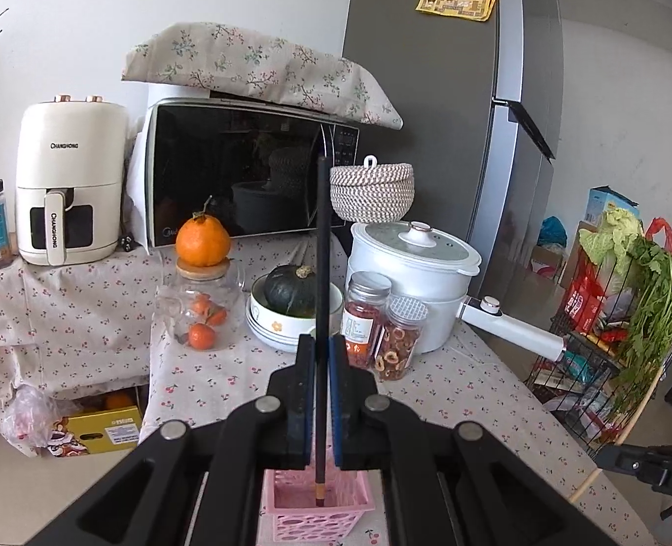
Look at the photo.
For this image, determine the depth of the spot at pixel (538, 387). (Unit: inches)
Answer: 20.6 inches
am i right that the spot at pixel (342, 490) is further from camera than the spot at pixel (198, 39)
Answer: No
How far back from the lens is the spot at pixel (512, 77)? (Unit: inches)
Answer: 19.5 inches
